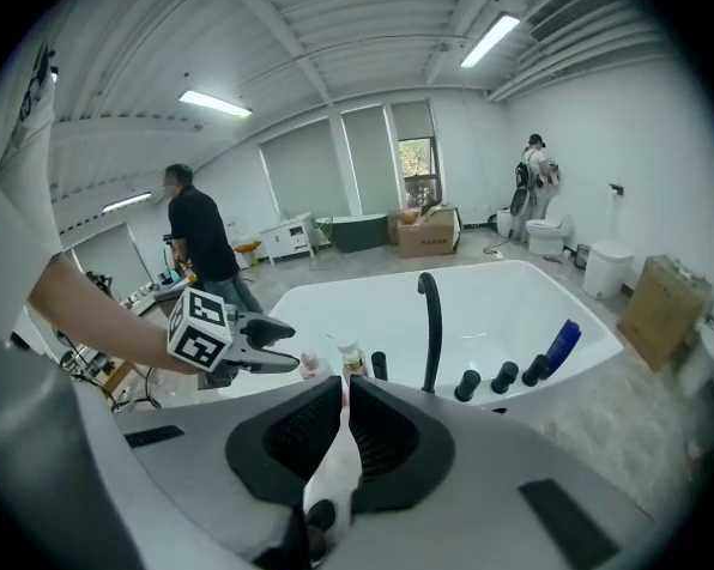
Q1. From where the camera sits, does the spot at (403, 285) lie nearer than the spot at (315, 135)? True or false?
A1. true

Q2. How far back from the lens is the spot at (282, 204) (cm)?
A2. About 345 cm from the camera.

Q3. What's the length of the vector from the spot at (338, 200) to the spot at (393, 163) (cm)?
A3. That's roughly 129 cm.

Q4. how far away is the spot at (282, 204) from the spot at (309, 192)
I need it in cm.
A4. Roughly 66 cm.

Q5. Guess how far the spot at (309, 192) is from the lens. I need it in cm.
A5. 333 cm from the camera.

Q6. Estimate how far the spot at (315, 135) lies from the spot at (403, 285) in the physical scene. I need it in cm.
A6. Somewhere around 350 cm.

